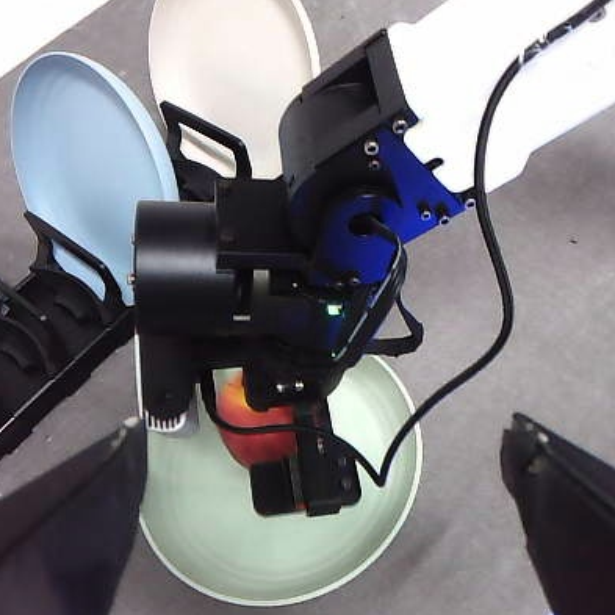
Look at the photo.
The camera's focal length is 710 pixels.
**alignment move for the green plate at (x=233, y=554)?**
Move 63mm left and 257mm down.

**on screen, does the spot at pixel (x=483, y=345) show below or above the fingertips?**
The spot at pixel (x=483, y=345) appears above the fingertips in the frame.

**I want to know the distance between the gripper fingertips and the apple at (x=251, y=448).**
About 321mm from the apple at (x=251, y=448).

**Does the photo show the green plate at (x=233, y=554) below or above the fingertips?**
The green plate at (x=233, y=554) appears below the fingertips in the photo.

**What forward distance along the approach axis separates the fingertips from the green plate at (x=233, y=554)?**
Approx. 271mm.

